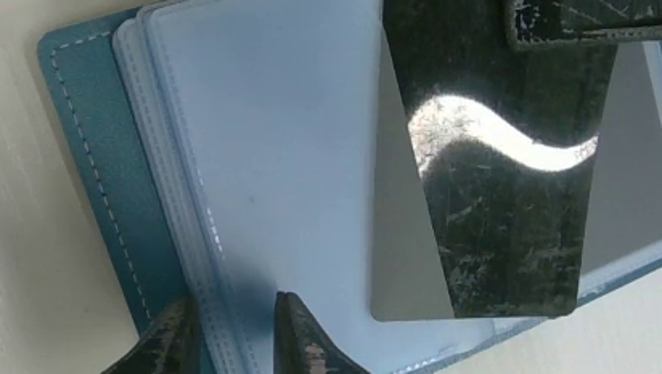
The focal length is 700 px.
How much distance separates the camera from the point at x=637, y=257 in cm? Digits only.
19.5

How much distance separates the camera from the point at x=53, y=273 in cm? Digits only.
13.9

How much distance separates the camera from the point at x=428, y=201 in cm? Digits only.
16.5

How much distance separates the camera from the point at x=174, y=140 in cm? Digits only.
13.9

